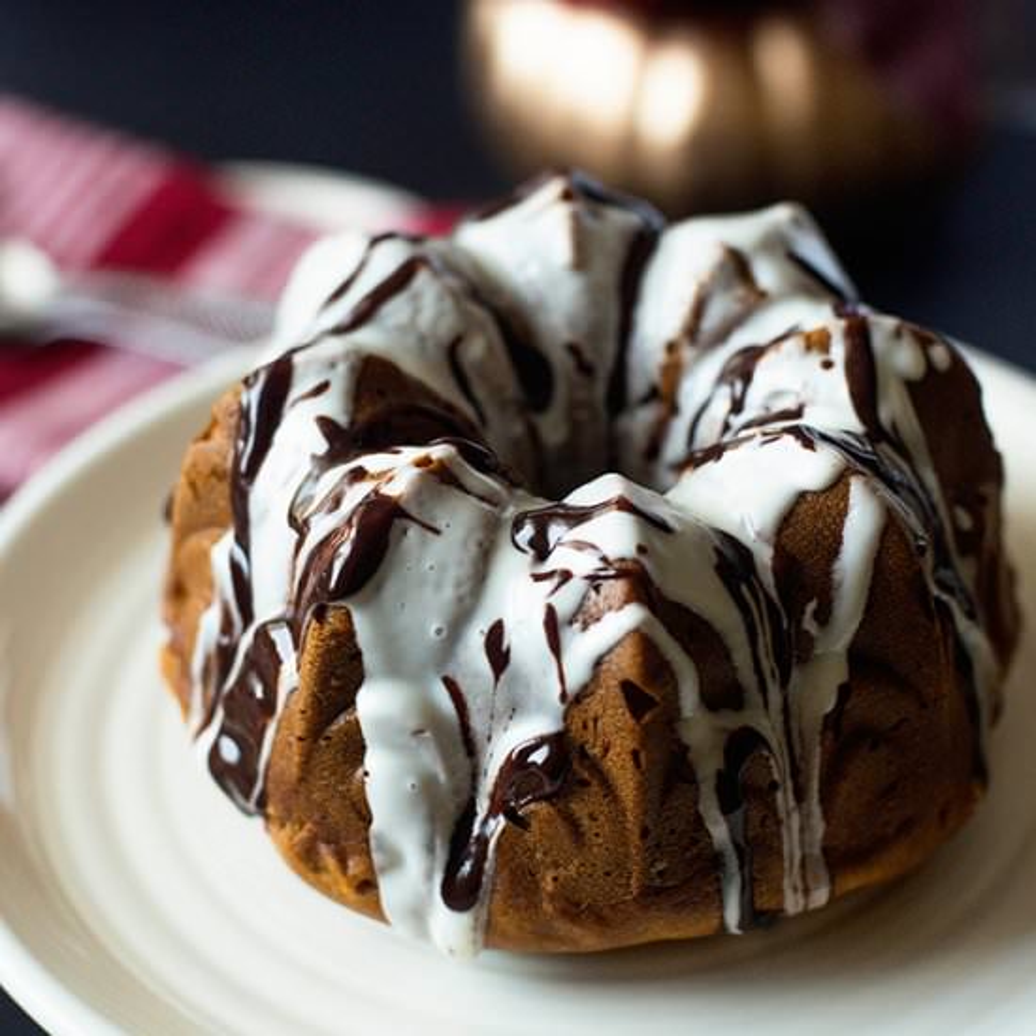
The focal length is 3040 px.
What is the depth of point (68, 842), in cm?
81.5
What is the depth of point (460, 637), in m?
0.728
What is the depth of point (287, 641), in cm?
75.3
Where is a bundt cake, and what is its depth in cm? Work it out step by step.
Position in the image: (594, 575)
Edge pixels: (172, 575), (1008, 582)
Size in pixels = sqrt((1008 - 172)^2 + (582 - 575)^2) = 836 px
Actual size ≈ 20.5 cm
Depth = focal length * actual size / size in pixels = 3040 * 20.5 / 836 = 74.5 cm
